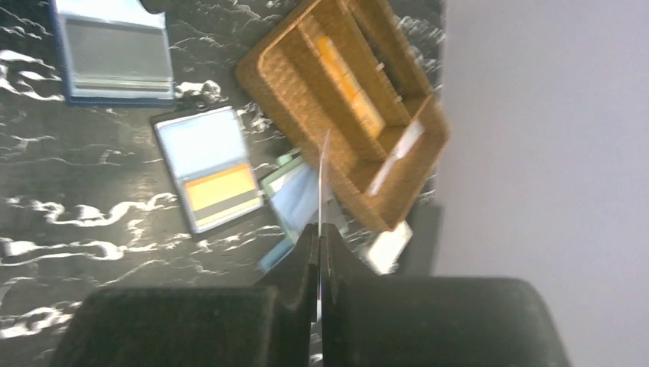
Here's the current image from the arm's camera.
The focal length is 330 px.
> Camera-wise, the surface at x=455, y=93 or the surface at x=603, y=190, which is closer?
The surface at x=603, y=190
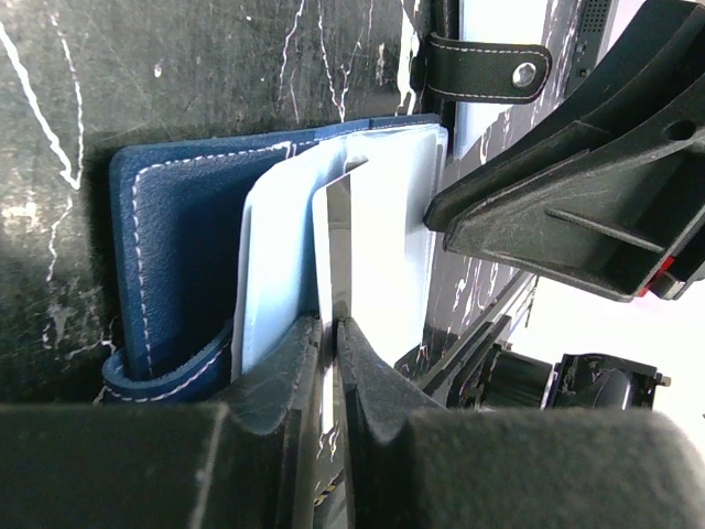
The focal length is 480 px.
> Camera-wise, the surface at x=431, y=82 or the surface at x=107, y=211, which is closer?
The surface at x=107, y=211
